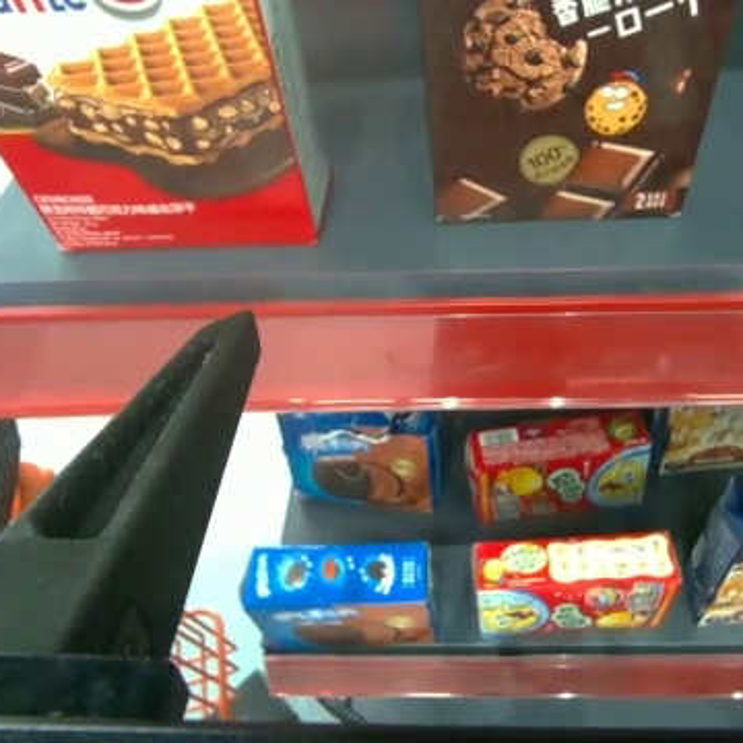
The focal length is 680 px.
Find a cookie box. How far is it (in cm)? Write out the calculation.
Location: (556, 585)
Edges: (478, 590), (680, 578)
Apparent size = sqrt((680 - 478)**2 + (590 - 578)**2) = 202 px
True size ~ 14.8 cm
Depth = focal length * true size / apparent size = 680 * 14.8 / 202 = 49.8 cm
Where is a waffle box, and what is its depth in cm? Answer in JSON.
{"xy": [133, 95], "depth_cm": 19.7}
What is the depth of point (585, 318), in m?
0.224
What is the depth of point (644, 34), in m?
0.191
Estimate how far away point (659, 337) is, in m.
0.226
